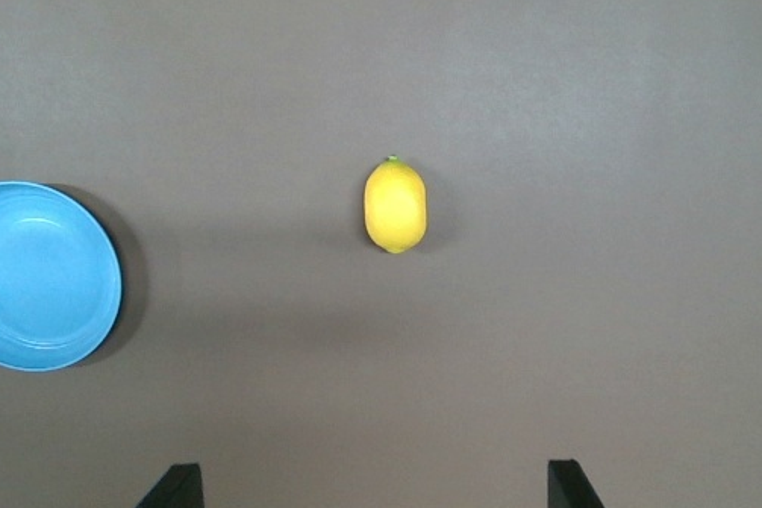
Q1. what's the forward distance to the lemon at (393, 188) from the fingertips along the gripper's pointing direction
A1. approx. 39.0 centimeters

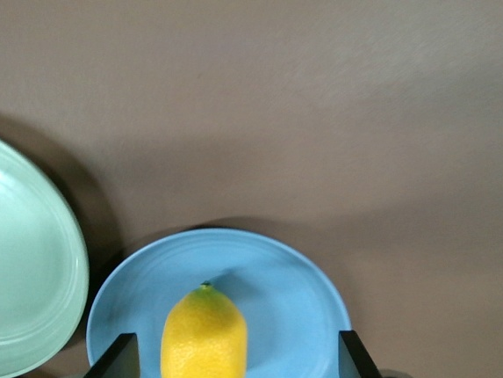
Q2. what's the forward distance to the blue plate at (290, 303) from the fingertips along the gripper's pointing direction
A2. approx. 9.4 centimeters

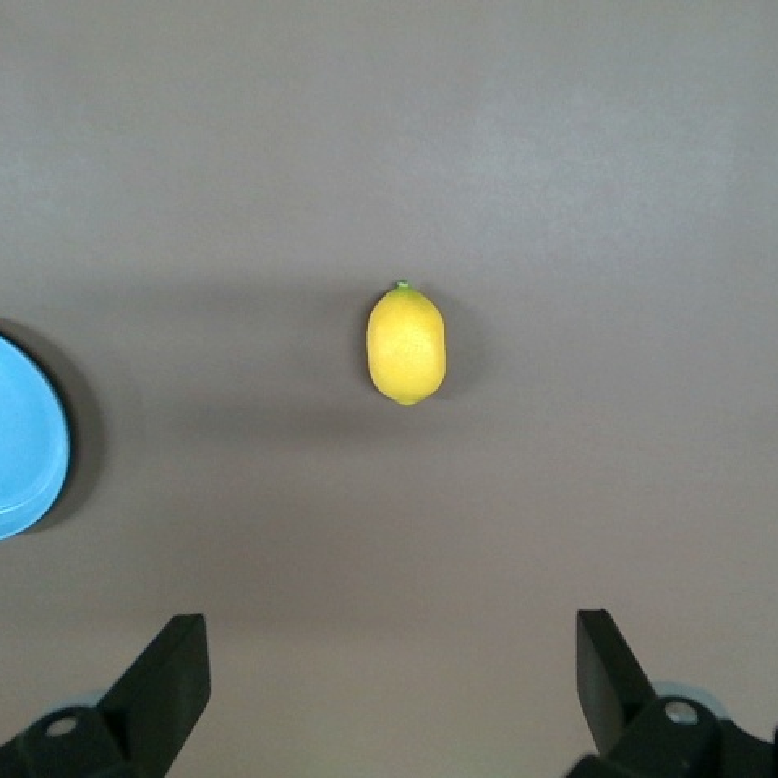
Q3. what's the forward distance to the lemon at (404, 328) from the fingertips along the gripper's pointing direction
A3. approx. 30.3 centimeters

